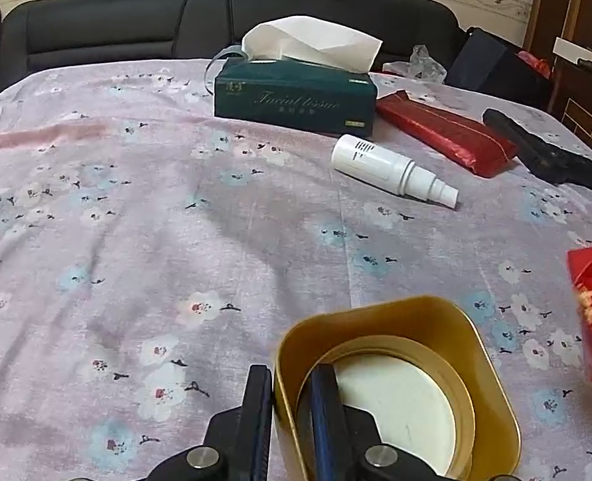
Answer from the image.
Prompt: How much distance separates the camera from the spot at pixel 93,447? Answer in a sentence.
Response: The camera sees the spot at pixel 93,447 at a depth of 0.127 m.

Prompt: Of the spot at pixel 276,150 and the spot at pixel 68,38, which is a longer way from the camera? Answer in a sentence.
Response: Between the spot at pixel 276,150 and the spot at pixel 68,38, the one lying at greater depth is the spot at pixel 68,38.

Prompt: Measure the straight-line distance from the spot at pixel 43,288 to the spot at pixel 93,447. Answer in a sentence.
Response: As the crow flies, the spot at pixel 43,288 to the spot at pixel 93,447 is 0.100 m.

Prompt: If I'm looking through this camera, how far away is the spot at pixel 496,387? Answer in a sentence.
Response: The camera sees the spot at pixel 496,387 at a depth of 0.104 m.

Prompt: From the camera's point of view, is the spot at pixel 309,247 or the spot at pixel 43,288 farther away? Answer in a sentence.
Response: Between the spot at pixel 43,288 and the spot at pixel 309,247, the object deeper in the scene is the spot at pixel 309,247.

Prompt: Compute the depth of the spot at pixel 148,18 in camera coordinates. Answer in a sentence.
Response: In camera coordinates, the spot at pixel 148,18 has a depth of 1.225 m.

